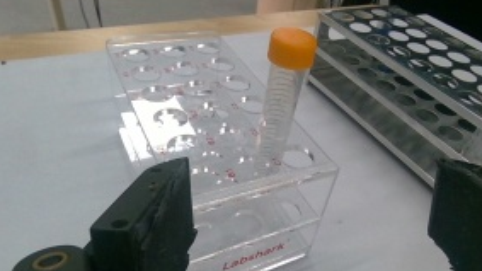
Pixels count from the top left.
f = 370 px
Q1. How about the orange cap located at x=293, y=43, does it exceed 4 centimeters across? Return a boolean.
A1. False

